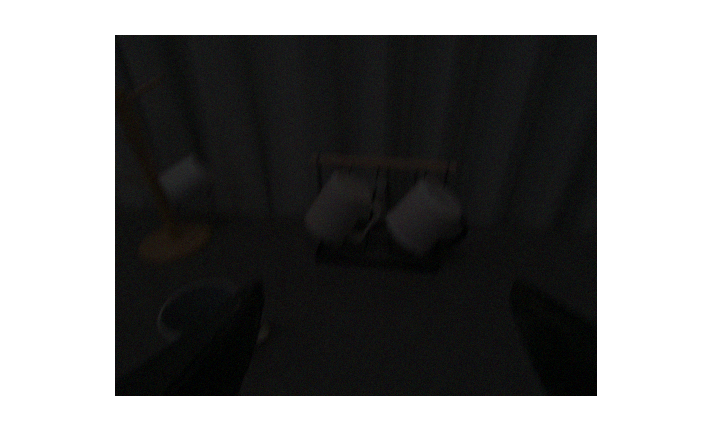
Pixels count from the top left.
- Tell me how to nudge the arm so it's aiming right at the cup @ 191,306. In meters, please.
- The offset is 0.213 m left and 0.209 m down.
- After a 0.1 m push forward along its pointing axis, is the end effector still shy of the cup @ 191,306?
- yep
